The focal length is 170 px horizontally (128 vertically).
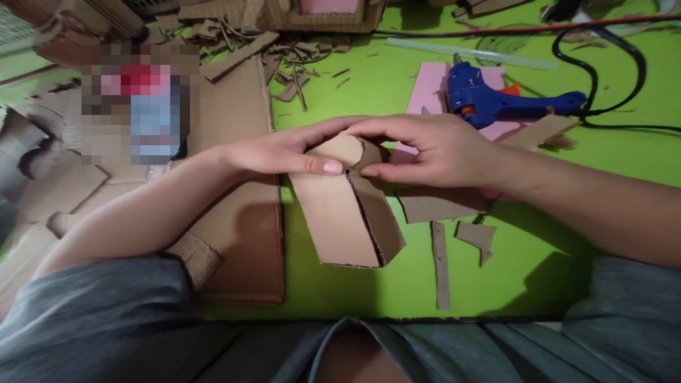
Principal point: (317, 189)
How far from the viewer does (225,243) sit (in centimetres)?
21.6

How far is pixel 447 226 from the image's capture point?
191mm

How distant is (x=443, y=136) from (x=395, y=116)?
35 mm

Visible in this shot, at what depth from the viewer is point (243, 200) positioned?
0.722 feet

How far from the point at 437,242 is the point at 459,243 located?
0.079 ft

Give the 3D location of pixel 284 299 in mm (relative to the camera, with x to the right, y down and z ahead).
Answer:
(-39, 174, 199)

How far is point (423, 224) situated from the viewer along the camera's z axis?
19.7cm

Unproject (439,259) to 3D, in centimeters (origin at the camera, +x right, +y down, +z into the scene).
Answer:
(13.7, 10.4, 18.6)

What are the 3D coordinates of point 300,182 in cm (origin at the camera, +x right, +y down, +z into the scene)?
(-1.6, -0.9, 16.6)

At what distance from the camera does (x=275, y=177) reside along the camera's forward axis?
0.22 m

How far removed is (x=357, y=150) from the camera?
0.401 feet

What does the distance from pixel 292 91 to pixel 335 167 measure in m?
0.20

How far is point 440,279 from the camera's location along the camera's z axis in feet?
0.61

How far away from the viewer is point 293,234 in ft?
0.70

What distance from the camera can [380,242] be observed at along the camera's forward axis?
126mm

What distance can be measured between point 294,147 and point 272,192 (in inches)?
3.68
